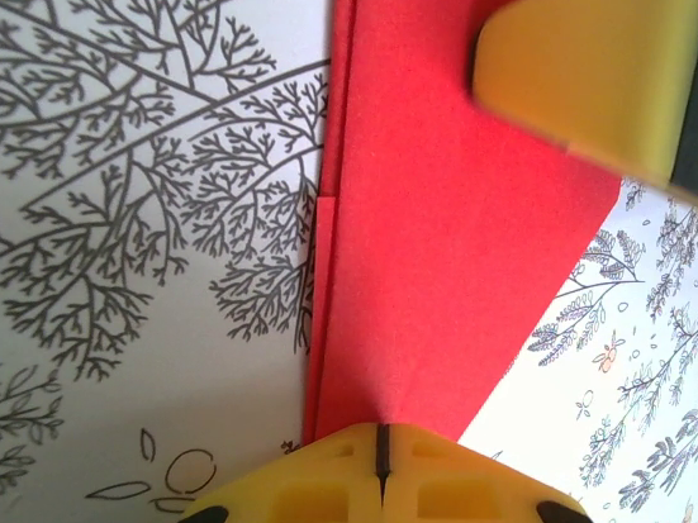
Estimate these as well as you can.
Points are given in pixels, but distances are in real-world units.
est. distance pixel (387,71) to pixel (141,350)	6 centimetres
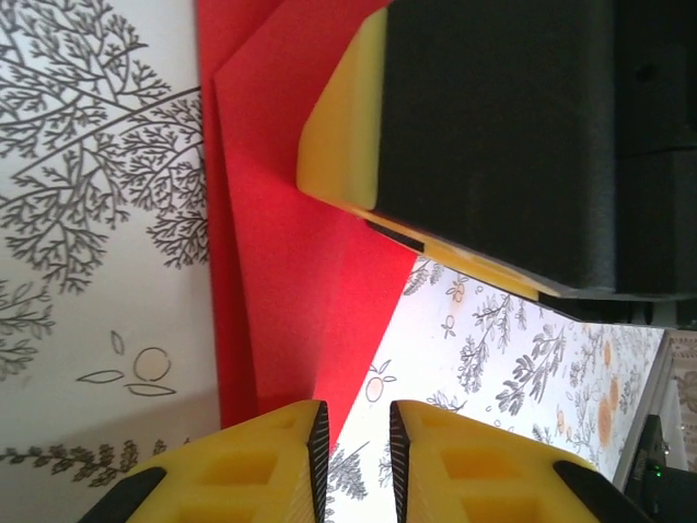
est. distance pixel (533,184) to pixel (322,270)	7 centimetres
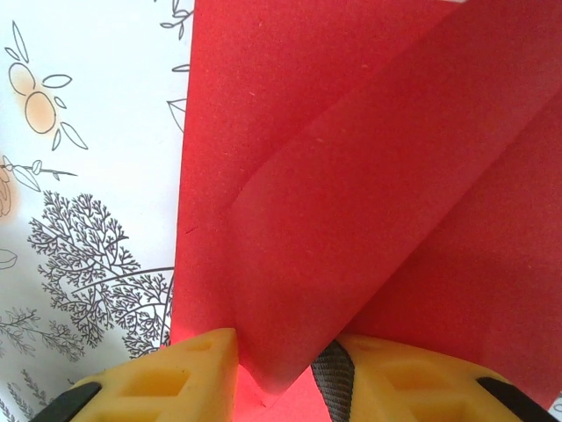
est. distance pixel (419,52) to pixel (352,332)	6 centimetres
